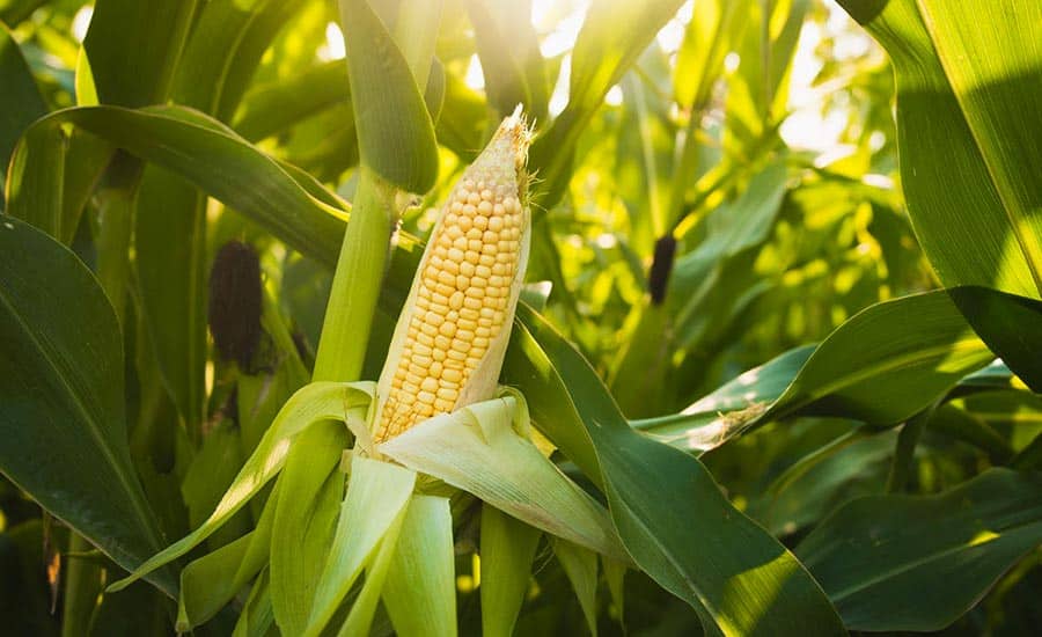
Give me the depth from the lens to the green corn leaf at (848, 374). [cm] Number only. 90.3
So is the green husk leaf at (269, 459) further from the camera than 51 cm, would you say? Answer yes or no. Yes
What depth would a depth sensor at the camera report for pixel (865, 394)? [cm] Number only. 93.9
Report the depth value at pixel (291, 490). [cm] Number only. 73.9
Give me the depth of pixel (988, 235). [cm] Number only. 84.0
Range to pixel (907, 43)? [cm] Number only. 80.5
